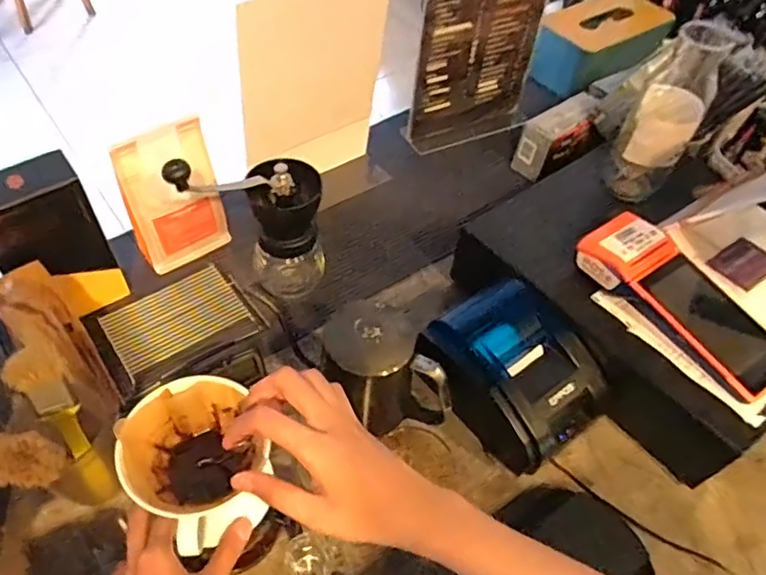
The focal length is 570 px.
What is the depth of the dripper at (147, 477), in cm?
46.8
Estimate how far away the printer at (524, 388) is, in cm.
62.0
